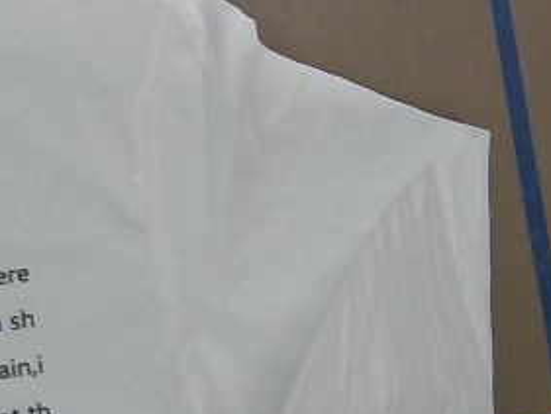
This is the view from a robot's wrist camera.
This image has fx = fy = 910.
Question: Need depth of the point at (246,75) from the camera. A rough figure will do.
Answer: It's roughly 47 cm from the lens.

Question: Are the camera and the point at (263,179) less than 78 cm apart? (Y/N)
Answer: Y

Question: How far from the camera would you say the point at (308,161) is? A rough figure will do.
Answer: 47 cm or so.

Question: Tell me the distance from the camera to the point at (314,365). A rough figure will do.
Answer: Depth: 44 cm.

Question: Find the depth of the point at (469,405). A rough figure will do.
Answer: Depth: 45 cm.

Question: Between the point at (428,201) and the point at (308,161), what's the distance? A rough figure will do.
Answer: Straight line: 6 cm.

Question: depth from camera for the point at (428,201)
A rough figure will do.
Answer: Maybe 48 cm.

